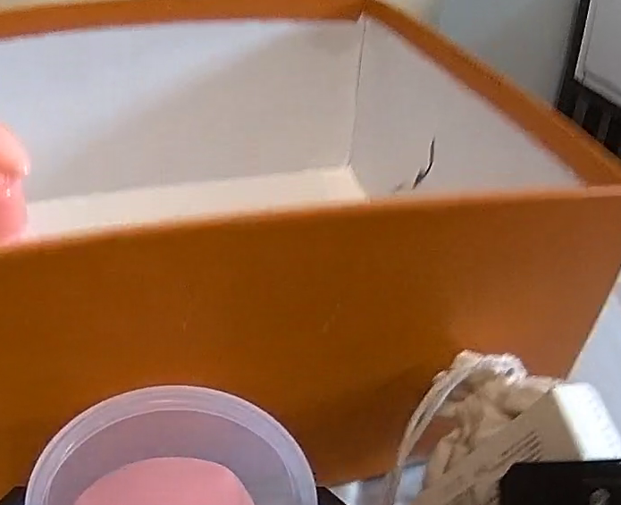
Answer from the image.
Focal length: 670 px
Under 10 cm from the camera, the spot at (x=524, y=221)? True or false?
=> false
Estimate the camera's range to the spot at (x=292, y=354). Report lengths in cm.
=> approx. 18.3 cm
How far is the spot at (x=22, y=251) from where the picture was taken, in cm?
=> approx. 13.5 cm
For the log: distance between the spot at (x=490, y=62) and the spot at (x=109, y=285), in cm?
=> approx. 82.5 cm
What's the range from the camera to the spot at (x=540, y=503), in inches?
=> approx. 5.4 in
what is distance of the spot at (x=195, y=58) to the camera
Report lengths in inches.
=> approx. 13.5 in
